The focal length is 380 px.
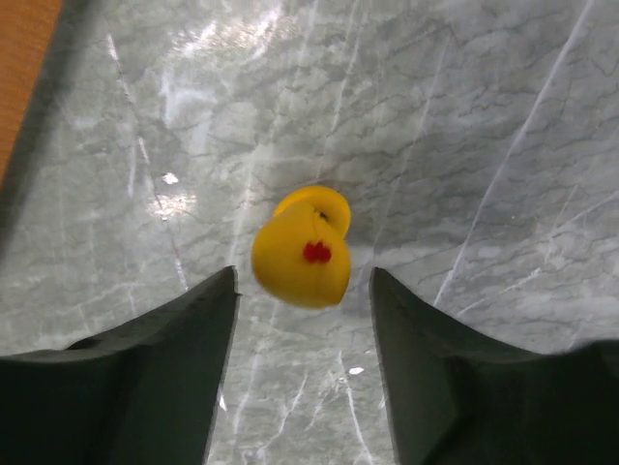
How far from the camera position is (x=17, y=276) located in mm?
206

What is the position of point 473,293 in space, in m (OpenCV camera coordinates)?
(0.078, 0.031, 0.188)

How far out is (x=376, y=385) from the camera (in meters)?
0.219

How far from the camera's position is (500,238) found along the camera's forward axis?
174 mm

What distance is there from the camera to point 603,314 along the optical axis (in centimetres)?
18.7

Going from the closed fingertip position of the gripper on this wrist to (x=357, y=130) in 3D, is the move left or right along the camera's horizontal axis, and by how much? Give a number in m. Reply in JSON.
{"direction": "right", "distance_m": 0.022}

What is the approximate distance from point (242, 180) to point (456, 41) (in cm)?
10.4

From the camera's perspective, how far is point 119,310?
0.211 m

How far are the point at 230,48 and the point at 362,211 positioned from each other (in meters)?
0.087

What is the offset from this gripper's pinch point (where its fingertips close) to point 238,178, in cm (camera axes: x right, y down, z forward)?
(-3.0, -4.2, 2.3)

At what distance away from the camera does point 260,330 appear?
0.685 feet

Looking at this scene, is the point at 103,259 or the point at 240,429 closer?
the point at 103,259

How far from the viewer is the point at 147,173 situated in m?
0.175

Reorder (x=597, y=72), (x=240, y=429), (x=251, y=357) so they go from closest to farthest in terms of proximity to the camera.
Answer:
(x=597, y=72), (x=251, y=357), (x=240, y=429)

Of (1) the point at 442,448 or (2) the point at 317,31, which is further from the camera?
(2) the point at 317,31

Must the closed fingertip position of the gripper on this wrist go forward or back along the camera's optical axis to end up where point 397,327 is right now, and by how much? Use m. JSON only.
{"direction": "back", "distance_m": 0.050}

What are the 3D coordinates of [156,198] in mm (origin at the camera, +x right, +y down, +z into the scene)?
(-76, -15, 179)

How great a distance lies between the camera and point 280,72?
5.96 inches

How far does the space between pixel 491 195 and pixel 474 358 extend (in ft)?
0.398

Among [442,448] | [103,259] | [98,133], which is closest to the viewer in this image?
[442,448]

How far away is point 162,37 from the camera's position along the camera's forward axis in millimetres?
149

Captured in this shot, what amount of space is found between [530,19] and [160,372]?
0.538ft

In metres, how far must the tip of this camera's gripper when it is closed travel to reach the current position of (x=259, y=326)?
0.073

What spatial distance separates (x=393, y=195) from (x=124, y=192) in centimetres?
12.6

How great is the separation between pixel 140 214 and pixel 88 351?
12.6cm

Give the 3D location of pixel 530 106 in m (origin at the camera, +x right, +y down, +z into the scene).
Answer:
(0.085, -0.049, 0.149)
